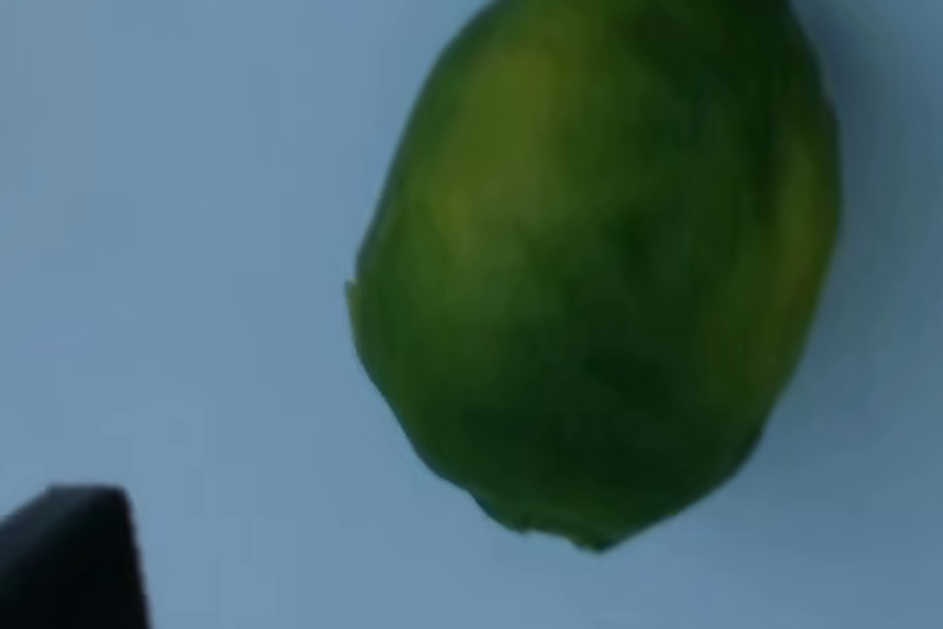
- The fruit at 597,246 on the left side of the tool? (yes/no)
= Yes.
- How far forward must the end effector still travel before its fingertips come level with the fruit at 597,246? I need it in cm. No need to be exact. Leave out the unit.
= 6
